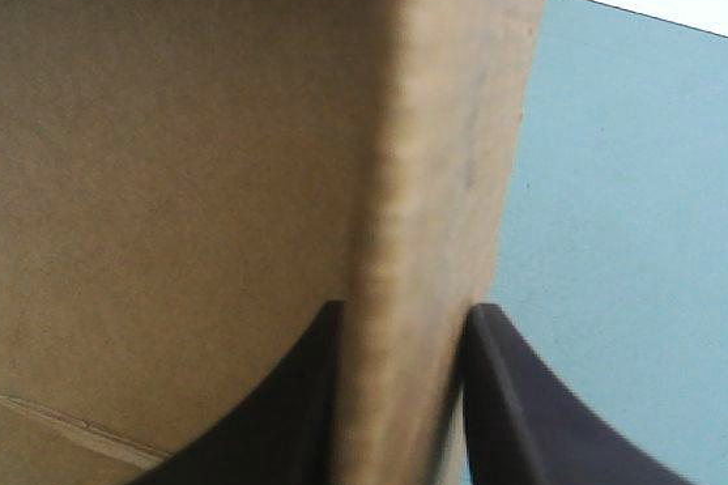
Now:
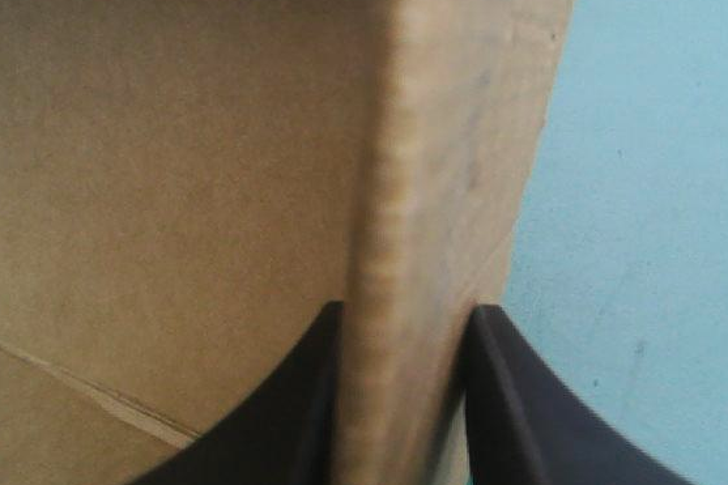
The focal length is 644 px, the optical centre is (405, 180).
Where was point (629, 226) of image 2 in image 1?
[532, 251]
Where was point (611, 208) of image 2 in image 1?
[517, 233]
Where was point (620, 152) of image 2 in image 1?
[529, 182]
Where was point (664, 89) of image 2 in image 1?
[571, 128]
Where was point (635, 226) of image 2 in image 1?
[538, 251]
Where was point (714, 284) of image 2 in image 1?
[602, 307]
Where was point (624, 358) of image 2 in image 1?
hidden
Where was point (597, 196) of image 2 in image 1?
[507, 221]
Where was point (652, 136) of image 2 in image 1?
[558, 170]
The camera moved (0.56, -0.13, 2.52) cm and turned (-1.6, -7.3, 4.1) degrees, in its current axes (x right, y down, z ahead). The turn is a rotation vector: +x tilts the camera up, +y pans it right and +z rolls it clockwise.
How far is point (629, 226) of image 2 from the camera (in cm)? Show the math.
Same point in image 1: (532, 251)
Lens distortion: small
Without the rotation = (532, 251) rotated by (1.6, 7.3, -4.1) degrees = (624, 222)
Parallax in x = 624 - 629 = -5 px, too small to triangulate
Depth by eye ≈ 46.3 cm
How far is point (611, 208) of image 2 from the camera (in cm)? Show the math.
Same point in image 1: (517, 233)
Lens distortion: small
Without the rotation = (517, 233) rotated by (1.6, 7.3, -4.1) degrees = (607, 205)
Parallax in x = 607 - 611 = -4 px, too small to triangulate
Depth by eye ≈ 47.0 cm
